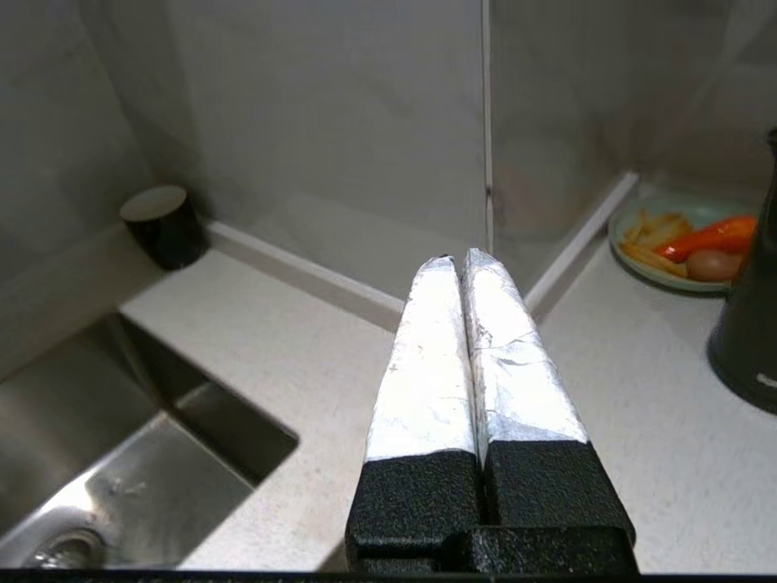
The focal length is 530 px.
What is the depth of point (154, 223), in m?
0.72
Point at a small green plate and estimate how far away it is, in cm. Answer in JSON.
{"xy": [655, 276], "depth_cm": 62.8}
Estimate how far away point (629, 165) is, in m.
0.76
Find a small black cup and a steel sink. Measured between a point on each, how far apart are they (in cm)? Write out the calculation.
Small black cup: at (161, 226), depth ≈ 72.2 cm
Steel sink: at (52, 481), depth ≈ 74.9 cm
Gap in the image plane ≈ 39.6 cm
Depth gap = 74.9 − 72.2 = 2.7 cm
Total distance = √(gap in the image plane² + depth gap²) = √(39.6² + 2.7²) = 39.7 cm
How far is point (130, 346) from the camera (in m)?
0.76
